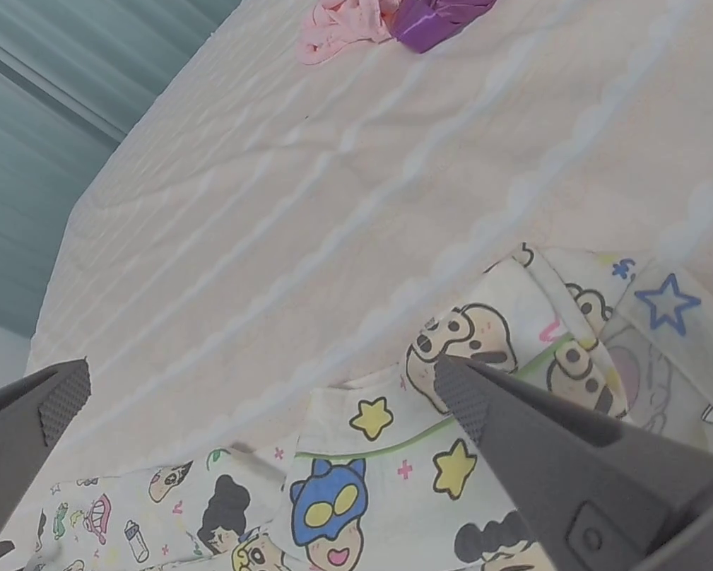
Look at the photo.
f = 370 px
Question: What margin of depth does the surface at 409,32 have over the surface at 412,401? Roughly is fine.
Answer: 9 cm.

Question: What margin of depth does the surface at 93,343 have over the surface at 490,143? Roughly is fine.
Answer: 24 cm.

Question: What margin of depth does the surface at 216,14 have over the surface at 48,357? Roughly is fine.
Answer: 51 cm.

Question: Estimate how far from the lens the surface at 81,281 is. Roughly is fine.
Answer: 63 cm.

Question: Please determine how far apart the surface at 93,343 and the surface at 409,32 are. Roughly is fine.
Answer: 57 cm.

